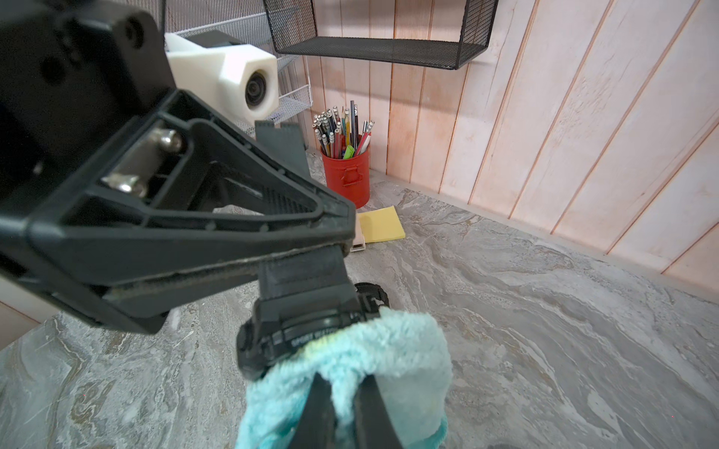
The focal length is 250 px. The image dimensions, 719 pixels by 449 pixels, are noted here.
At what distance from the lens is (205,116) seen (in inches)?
3.74

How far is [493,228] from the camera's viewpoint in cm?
45.5

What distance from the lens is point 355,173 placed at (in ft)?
1.573

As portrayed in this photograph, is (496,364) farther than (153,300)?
Yes

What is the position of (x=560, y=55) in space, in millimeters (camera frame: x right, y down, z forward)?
(294, -211, 341)

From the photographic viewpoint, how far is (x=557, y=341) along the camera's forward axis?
0.318m

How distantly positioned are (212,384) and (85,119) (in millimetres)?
357

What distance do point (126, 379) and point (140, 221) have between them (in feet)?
1.356

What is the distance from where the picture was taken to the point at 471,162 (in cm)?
49.2

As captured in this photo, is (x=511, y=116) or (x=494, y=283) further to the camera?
(x=511, y=116)

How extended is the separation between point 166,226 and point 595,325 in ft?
1.549

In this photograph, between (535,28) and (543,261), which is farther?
(543,261)

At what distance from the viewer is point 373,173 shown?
0.628 metres

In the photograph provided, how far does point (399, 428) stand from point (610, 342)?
39.0 cm

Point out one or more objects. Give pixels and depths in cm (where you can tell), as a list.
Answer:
- red pencil cup [345, 179]: 48.3 cm
- turquoise cloth [388, 357]
- watch [287, 334]: 8.2 cm
- lettered bezel [311, 335]: 8.2 cm

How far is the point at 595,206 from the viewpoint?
39.8 cm

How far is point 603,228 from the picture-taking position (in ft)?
1.327

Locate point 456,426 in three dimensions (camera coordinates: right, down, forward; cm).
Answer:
(12.2, 20.7, 27.2)
